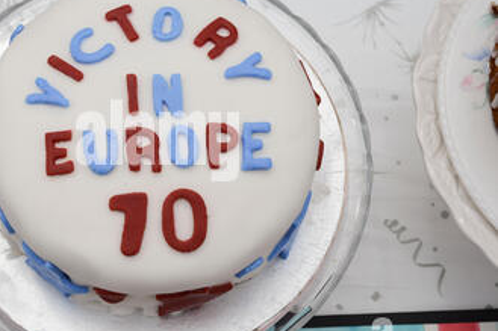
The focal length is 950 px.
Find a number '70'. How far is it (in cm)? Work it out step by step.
Position in the image: (168, 227)
Endpoints: (111, 209), (206, 222)
Size in pixels = √((206 − 111)² + (222 − 209)²) = 96 px
Real size ≈ 6.2 cm
Depth = focal length × real size / size in pixels = 950 × 6.2 / 96 = 61.4 cm
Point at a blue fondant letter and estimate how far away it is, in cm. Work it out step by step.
Position in the image: (255, 147)
Endpoints: (253, 123), (255, 170)
Size in pixels = √((255 − 253)² + (170 − 123)²) = 47 px
Real size ≈ 3.1 cm
Depth = focal length × real size / size in pixels = 950 × 3.1 / 47 = 62.7 cm
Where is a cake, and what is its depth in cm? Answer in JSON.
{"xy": [150, 142], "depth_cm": 61.6}
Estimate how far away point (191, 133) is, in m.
0.617
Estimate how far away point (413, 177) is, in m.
0.785
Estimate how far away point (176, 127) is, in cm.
61.8
